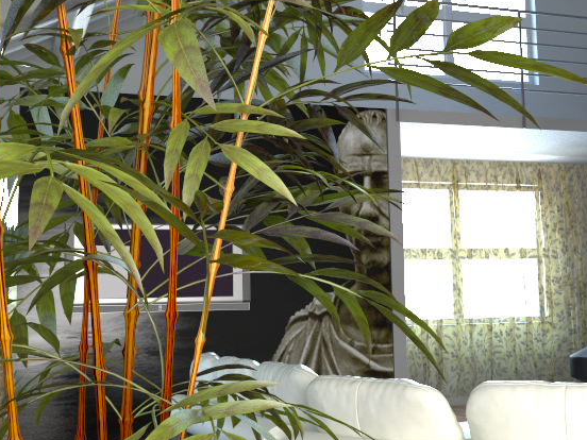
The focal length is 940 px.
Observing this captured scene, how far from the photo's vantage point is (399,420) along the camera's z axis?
2189 millimetres

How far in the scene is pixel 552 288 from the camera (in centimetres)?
1554

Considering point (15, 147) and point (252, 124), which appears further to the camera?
point (252, 124)

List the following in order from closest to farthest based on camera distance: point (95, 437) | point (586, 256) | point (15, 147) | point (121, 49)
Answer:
point (121, 49)
point (15, 147)
point (95, 437)
point (586, 256)

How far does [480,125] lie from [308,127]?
6843mm

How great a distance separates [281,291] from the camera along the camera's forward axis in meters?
7.26

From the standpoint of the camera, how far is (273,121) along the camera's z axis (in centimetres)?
132

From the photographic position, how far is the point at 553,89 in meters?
10.2

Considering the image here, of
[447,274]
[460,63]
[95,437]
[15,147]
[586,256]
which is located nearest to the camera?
[15,147]

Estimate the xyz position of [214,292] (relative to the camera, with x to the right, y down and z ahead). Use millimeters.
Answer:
(-584, 540, 7057)

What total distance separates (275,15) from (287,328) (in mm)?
5840

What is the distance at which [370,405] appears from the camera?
225cm

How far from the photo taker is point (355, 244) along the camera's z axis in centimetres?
748

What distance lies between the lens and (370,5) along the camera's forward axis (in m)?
9.72

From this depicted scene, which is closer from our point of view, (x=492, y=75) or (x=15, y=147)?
(x=15, y=147)

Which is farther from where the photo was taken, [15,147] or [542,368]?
[542,368]

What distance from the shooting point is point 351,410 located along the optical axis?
231 cm

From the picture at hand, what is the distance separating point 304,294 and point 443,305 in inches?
292

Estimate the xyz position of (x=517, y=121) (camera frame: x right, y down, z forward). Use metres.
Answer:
(1.94, -0.85, 8.04)

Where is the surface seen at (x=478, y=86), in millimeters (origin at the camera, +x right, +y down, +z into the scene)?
(224, -162, 1133)

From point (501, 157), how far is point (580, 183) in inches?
287

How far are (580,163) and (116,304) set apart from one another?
5.53 meters

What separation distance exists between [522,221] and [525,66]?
66.1 feet
